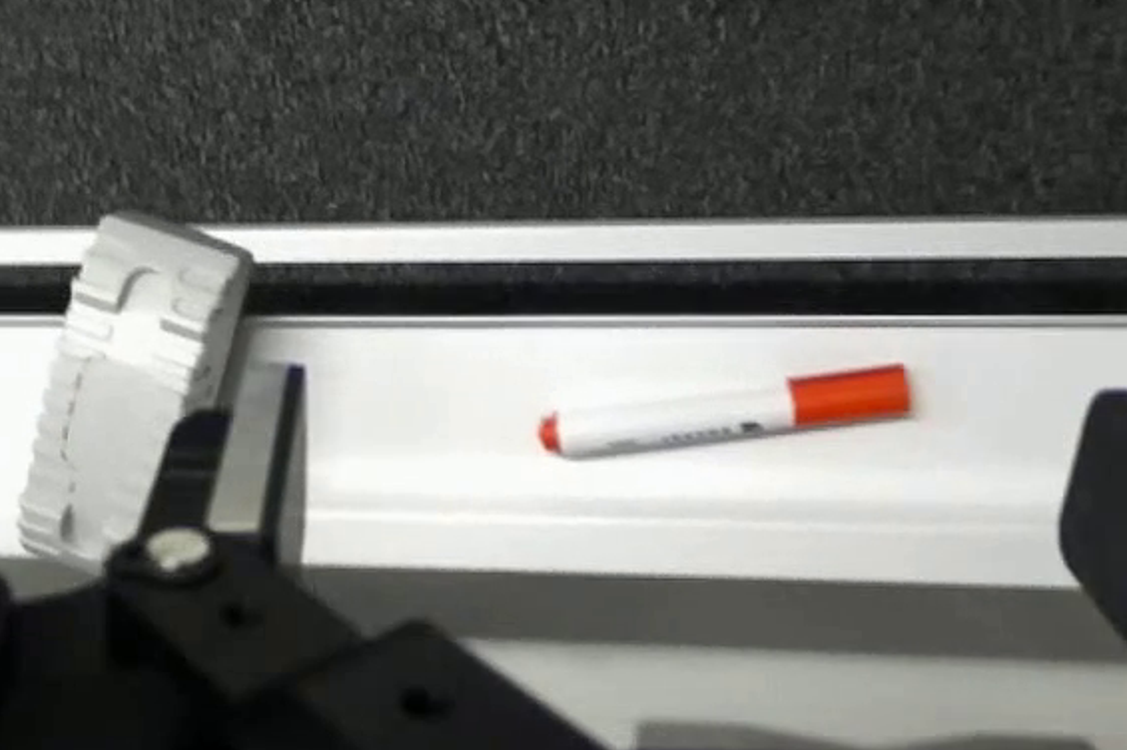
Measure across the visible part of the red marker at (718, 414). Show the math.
Actual span ≈ 13.4 cm
Opposite edges: (539, 438), (913, 389)
Apparent span = √((913 - 539)² + (438 - 389)²) = 377 px
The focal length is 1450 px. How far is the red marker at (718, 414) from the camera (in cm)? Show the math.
Distance = focal length · actual span / apparent span = 1450 · 13.4 / 377 = 51.5 cm
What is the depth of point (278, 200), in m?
1.223
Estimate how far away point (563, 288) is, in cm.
120.4
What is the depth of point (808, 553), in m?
0.529
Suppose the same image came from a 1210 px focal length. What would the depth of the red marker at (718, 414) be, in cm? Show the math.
Distance = focal length · actual span / apparent span = 1210 · 13.4 / 377 = 43.0 cm
